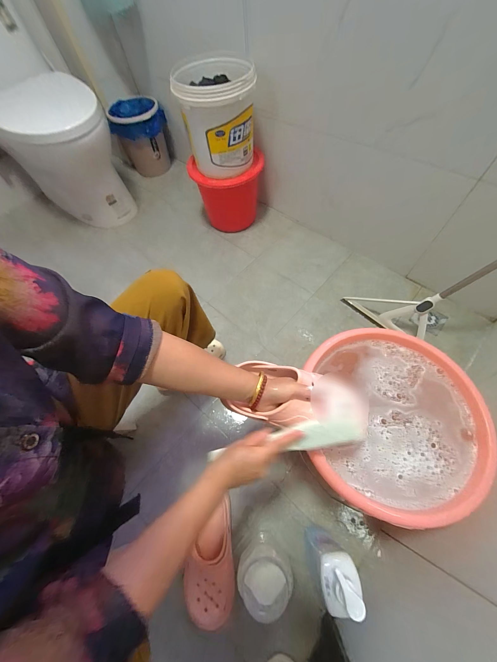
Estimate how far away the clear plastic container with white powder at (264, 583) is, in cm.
53.9
